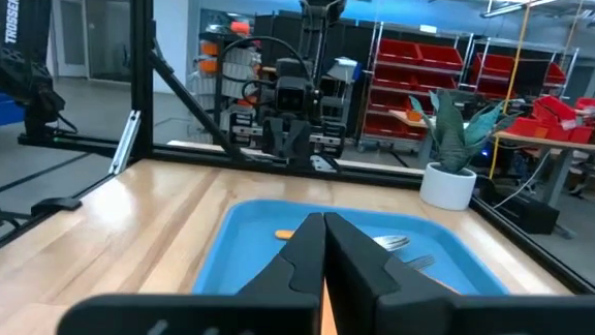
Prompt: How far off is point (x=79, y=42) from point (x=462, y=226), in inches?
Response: 204.7

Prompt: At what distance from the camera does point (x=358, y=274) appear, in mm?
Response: 67

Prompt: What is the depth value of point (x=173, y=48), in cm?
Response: 422.8

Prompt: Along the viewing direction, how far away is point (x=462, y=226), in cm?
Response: 58.2

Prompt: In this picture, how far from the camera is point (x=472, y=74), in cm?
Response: 359.9

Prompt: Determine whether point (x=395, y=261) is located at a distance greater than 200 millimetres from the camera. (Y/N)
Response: N

